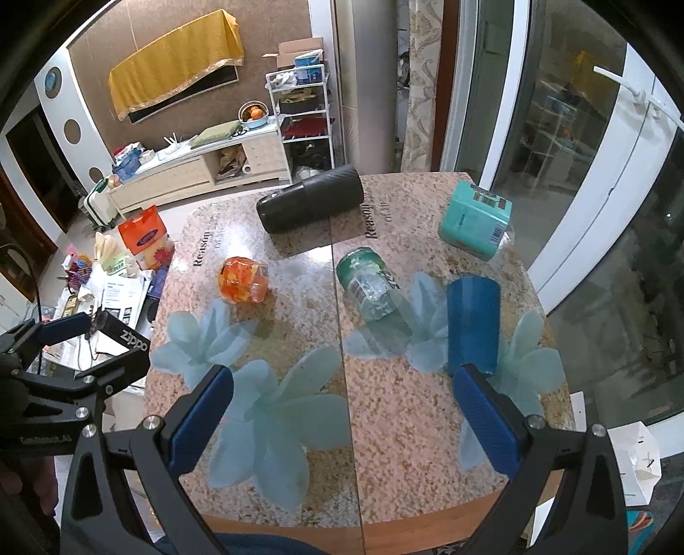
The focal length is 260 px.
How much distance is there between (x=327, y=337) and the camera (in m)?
0.334

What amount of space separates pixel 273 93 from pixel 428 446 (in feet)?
5.300

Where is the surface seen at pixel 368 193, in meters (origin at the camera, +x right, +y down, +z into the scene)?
(0.046, -0.188, 0.475)

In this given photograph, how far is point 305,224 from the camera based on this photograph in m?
0.427

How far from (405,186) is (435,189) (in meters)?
0.061

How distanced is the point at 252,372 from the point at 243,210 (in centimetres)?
32.8

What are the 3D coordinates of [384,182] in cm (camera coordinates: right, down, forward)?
(8.1, -21.8, 49.0)

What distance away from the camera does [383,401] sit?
0.941ft

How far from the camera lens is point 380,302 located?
30.7 cm

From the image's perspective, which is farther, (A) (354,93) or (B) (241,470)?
(A) (354,93)

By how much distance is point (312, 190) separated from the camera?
15.24 inches

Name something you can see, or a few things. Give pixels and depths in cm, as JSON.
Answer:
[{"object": "green label", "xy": [370, 284], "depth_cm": 30.2}, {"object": "dark blue cup", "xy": [473, 325], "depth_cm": 26.8}, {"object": "granite table", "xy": [411, 419], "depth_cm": 27.3}, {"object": "teal box", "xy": [475, 225], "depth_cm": 32.4}, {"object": "black cylinder", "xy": [310, 205], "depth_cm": 39.4}, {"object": "orange jar", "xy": [244, 281], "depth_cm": 31.9}]

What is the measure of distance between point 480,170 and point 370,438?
67.55 inches

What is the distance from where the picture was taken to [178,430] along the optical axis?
0.066 metres

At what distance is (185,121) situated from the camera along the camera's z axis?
55.50 inches

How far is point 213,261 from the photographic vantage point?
0.419m

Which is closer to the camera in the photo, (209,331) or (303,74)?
(209,331)

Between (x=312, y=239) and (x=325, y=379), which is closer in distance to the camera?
(x=325, y=379)
